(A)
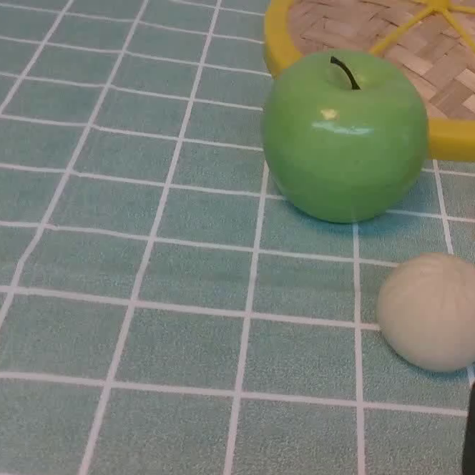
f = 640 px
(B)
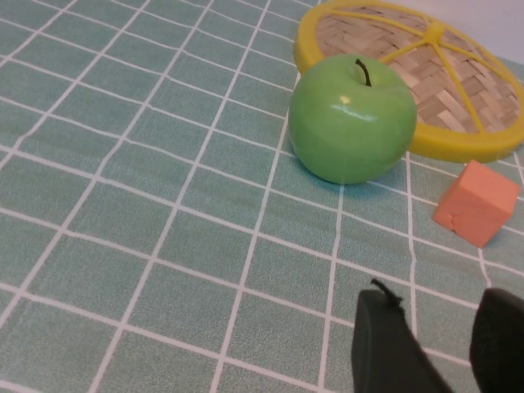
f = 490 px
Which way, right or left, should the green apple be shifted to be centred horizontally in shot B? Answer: Left
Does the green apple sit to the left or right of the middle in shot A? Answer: Right
